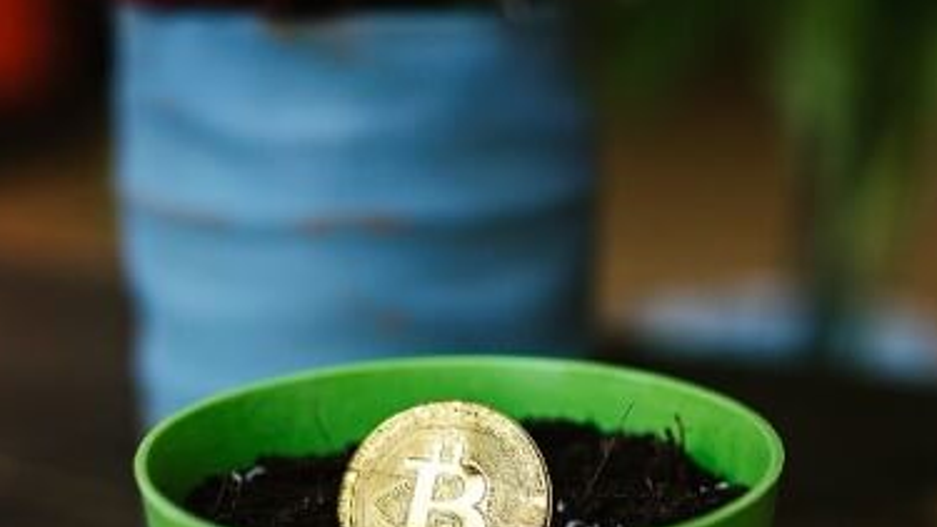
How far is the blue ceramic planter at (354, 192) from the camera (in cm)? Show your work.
Opposite edges: (117, 216), (596, 216)
Actual span: about 15.8 cm
Span in pixels = 596 - 117 = 479 px
Focal length: about 1950 px
Depth = focal length * actual span / span in pixels = 1950 * 15.8 / 479 = 64.3 cm
